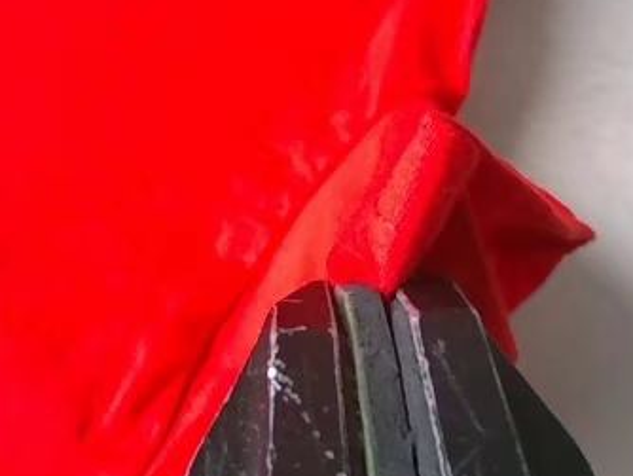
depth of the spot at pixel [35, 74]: 18.5 centimetres
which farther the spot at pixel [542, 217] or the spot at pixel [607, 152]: The spot at pixel [607, 152]
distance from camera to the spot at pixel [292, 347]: 7.1 centimetres
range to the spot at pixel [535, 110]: 22.8 centimetres
